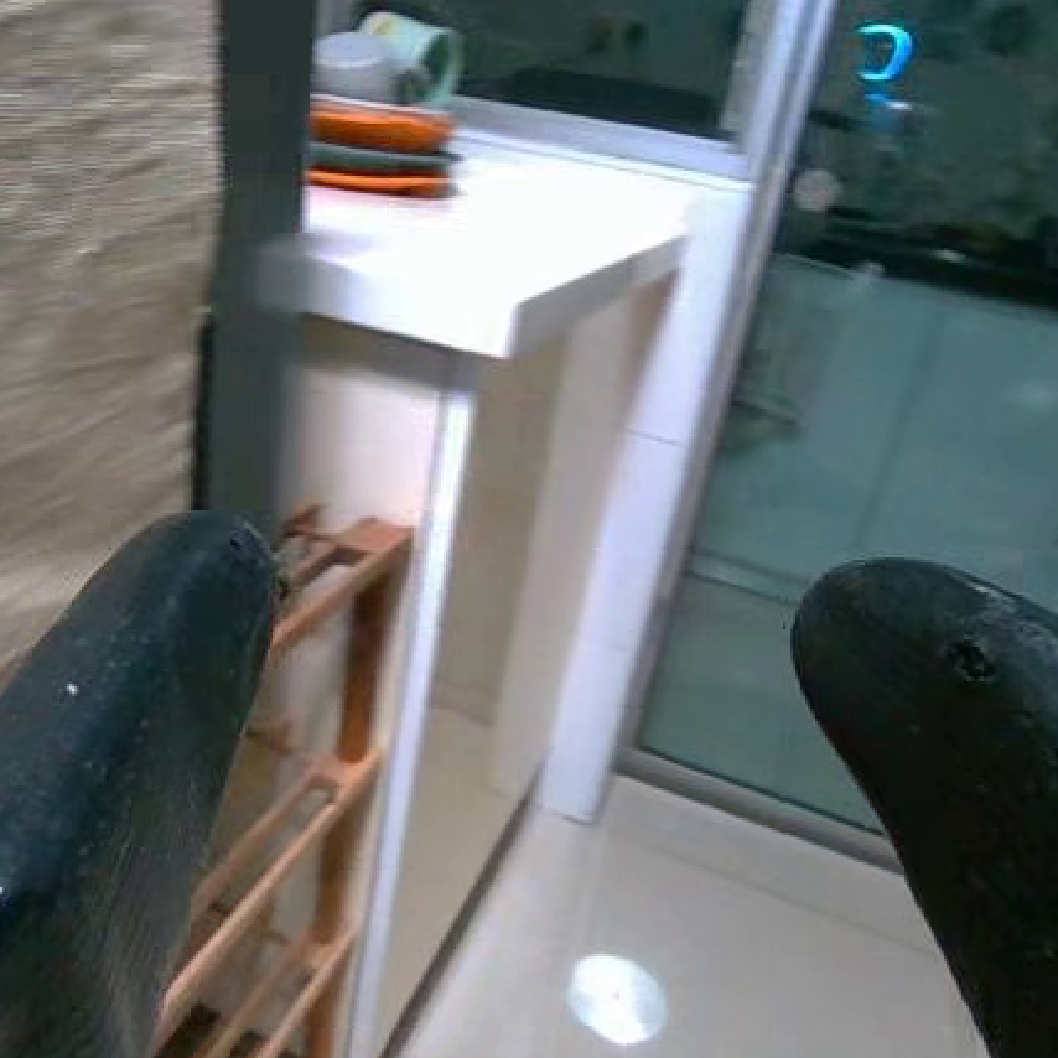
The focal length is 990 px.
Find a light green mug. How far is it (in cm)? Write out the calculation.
Position in the image: (427, 50)
Edges: (401, 86), (417, 21)
Apparent size = √((417 - 401)² + (86 - 21)²) = 67 px
True size ≈ 6.2 cm
Depth = focal length × true size / apparent size = 990 × 6.2 / 67 = 91.6 cm
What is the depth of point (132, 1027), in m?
0.069
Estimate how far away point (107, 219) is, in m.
0.320
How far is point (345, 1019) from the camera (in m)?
0.793
